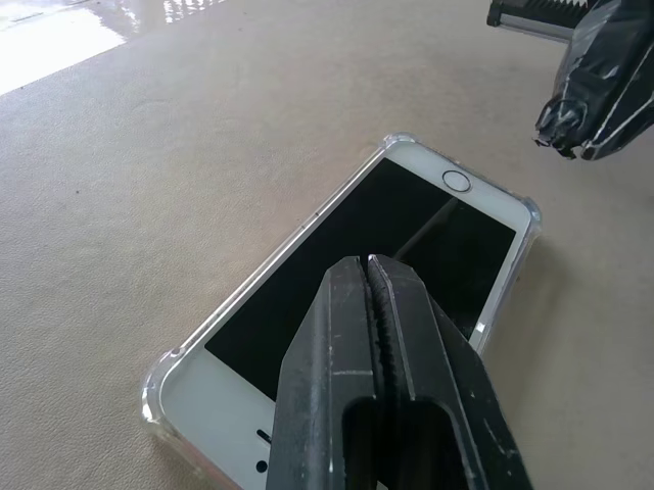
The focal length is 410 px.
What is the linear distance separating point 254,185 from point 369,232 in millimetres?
48

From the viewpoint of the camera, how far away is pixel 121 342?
0.355 ft

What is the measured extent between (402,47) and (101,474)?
0.772 feet

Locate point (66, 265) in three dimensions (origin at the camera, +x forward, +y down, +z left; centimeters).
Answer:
(11.8, 0.6, 7.7)

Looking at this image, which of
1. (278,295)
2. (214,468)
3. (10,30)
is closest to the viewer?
(214,468)

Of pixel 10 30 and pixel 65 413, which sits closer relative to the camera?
pixel 65 413

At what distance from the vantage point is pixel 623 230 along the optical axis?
0.563 ft

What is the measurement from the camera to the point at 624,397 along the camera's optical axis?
12.5cm

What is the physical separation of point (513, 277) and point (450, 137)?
0.084 meters

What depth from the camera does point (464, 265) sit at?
129mm

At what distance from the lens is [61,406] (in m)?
0.097

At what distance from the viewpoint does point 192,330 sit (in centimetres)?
11.4

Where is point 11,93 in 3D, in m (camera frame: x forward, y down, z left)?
(0.154, -0.060, 0.122)

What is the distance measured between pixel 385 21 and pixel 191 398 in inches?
9.37

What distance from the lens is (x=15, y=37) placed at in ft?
0.569

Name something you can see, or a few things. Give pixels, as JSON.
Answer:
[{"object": "clear plastic phone case", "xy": [162, 377]}]

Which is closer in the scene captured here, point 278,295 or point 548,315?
point 278,295

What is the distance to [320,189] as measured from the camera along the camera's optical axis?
0.155 metres
